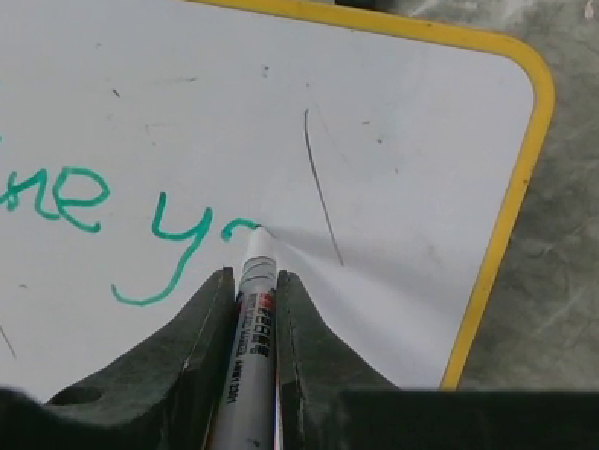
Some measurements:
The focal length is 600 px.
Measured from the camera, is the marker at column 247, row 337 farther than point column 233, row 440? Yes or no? Yes.
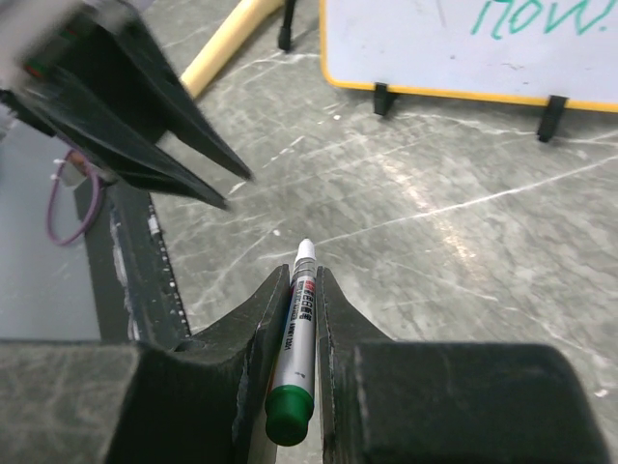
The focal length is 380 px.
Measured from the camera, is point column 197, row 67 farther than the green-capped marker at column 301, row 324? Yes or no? Yes.
